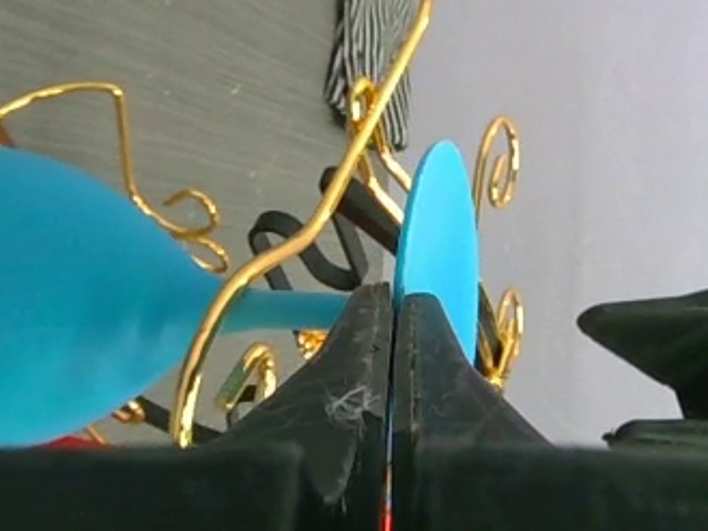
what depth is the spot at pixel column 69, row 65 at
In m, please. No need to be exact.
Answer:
0.51
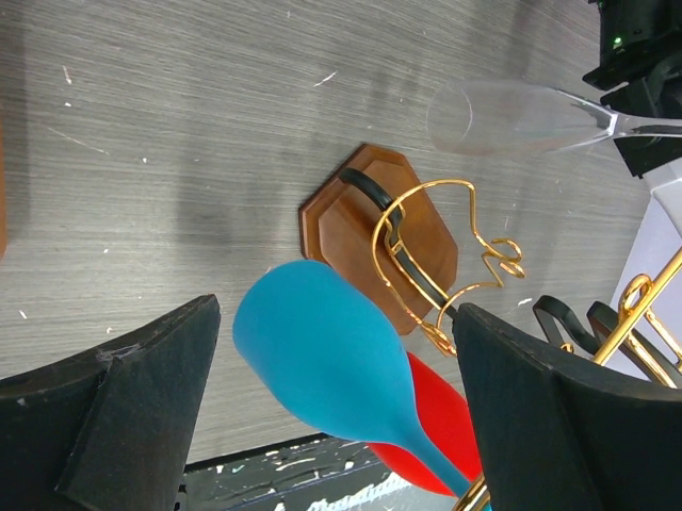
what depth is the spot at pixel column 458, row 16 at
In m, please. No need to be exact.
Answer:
0.40
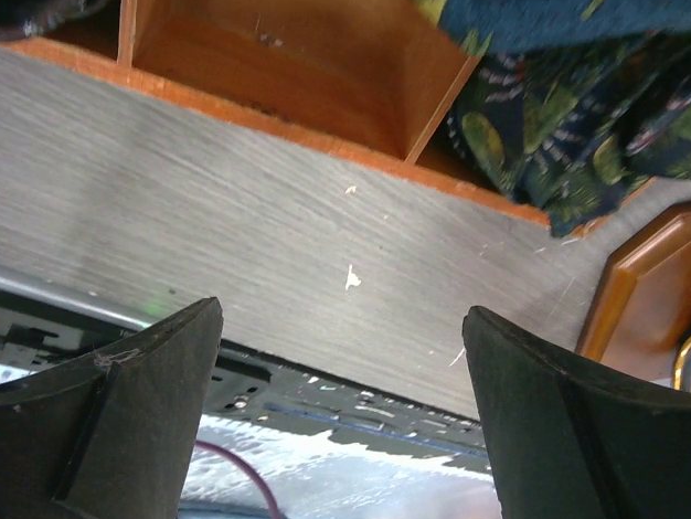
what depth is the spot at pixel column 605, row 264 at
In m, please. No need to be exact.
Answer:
0.27
